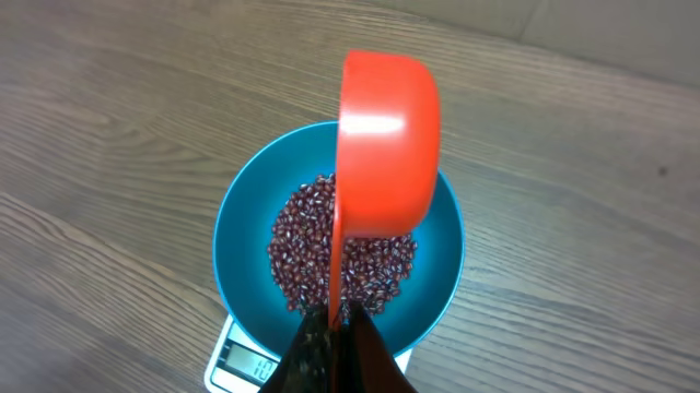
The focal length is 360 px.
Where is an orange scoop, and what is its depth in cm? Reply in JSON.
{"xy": [387, 153], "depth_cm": 8.8}
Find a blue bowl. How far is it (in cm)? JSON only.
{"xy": [298, 157], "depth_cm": 28.1}
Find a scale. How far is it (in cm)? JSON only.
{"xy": [242, 366], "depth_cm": 29.2}
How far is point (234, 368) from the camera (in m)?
0.292
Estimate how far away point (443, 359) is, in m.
0.295
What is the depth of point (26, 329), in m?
0.336
